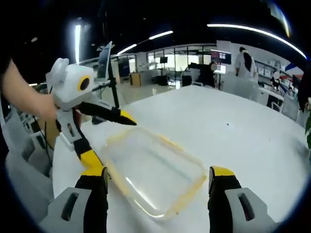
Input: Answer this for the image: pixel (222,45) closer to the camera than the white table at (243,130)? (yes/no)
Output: no
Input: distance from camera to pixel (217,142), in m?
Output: Depth: 0.266 m.
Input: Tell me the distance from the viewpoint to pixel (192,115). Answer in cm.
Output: Depth: 42.2 cm.
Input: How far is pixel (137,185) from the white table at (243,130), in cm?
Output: About 39.8 cm.
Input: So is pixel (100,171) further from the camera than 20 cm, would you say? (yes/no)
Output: no
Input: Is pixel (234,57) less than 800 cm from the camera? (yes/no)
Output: yes
